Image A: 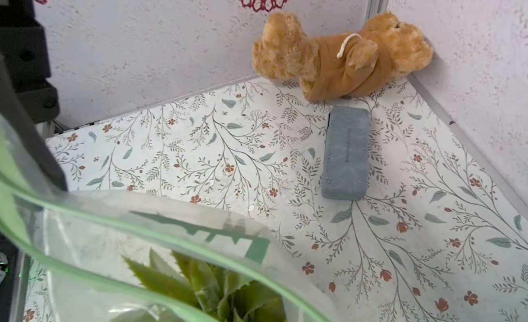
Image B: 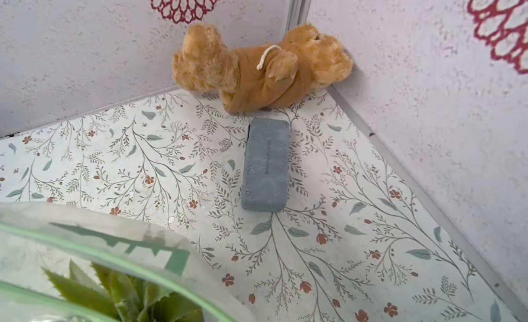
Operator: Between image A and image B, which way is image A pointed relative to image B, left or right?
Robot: Left.
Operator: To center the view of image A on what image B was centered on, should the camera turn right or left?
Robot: Right.
